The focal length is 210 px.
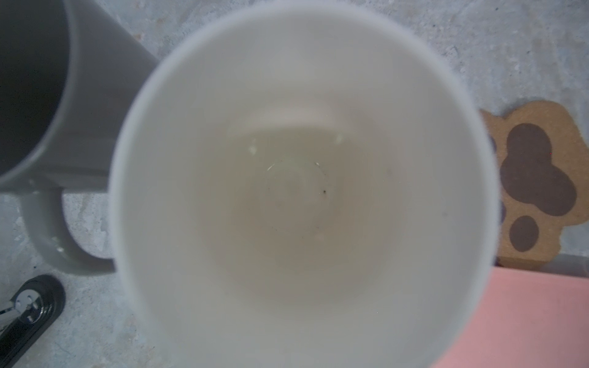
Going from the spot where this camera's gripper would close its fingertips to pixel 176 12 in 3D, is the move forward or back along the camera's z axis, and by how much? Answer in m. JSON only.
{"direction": "forward", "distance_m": 0.090}

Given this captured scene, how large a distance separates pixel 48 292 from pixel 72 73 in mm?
225

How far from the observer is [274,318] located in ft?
0.207

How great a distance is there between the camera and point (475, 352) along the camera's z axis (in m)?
0.155

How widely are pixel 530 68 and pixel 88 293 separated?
409 mm

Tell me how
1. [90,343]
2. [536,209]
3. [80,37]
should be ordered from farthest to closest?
[90,343] → [536,209] → [80,37]

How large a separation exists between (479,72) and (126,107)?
23.2 centimetres

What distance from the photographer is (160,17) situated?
187 mm

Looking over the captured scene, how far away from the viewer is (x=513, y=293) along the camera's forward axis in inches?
5.99

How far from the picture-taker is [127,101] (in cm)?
8.0

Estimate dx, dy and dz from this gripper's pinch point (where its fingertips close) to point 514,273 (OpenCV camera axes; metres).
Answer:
(0.164, 0.009, 0.056)

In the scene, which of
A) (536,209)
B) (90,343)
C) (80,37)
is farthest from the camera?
(90,343)

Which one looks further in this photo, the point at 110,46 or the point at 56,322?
the point at 56,322

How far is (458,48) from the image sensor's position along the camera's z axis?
162mm

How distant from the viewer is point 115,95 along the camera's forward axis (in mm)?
74

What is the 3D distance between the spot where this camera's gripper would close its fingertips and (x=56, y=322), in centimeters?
24.6

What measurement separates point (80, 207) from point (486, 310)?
349 millimetres

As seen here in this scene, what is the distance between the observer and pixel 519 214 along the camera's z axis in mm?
151

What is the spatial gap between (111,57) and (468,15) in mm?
237

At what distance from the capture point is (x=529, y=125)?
152 millimetres

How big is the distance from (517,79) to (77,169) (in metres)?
0.275

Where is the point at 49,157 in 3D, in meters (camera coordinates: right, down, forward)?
(-0.077, -0.009, 0.065)

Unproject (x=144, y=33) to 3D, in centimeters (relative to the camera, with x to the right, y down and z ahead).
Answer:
(-13.2, -13.1, 18.7)

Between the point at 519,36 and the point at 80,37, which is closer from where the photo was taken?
the point at 80,37

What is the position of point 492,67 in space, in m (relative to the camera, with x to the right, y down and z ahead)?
(0.156, -0.087, 0.160)

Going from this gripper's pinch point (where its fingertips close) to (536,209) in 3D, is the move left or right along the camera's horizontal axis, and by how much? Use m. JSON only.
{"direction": "right", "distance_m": 0.178}

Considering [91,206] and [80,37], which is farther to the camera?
[91,206]
